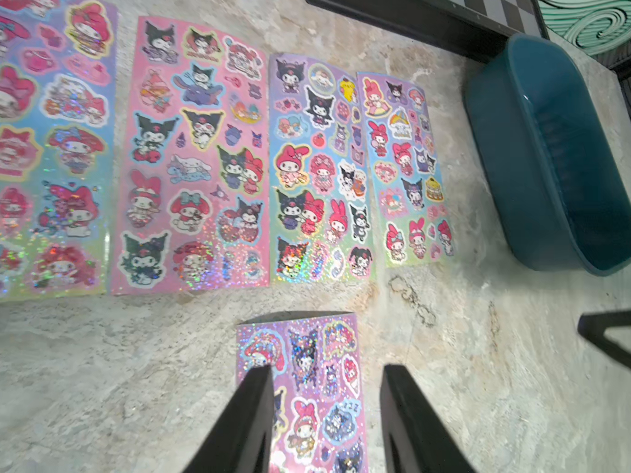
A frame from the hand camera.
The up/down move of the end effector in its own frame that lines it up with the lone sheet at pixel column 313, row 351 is 8.9 centimeters down.
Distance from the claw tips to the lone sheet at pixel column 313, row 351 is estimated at 12.1 centimeters.
